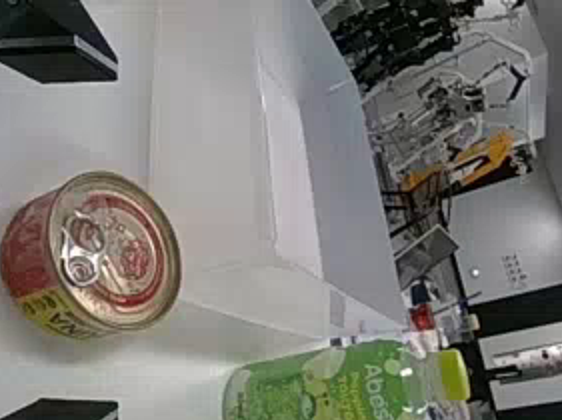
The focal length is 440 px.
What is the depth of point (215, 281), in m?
0.25
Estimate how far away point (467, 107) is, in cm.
391.0
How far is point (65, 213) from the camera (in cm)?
18.4
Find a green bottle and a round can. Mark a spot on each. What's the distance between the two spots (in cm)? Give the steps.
Green bottle: pixel (333, 399), depth ~ 25.9 cm
Round can: pixel (91, 255), depth ~ 19.0 cm
Gap in the image plane ~ 13.9 cm
Depth gap = 25.9 - 19.0 = 6.9 cm
Total distance = sqrt(gap in the image plane**2 + depth gap**2) = sqrt(13.9**2 + 6.9**2) = 15.5 cm
